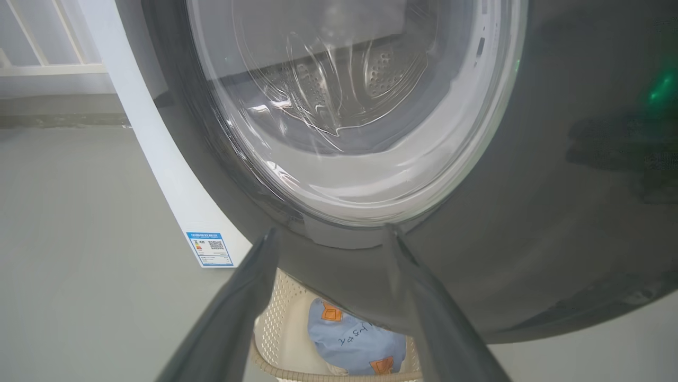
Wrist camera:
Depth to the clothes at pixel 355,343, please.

39.1 centimeters

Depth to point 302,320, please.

51.5 centimeters

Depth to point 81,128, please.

112.0 centimeters

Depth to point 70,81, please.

117.4 centimeters

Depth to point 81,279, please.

55.6 centimeters

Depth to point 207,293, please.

54.7 centimeters

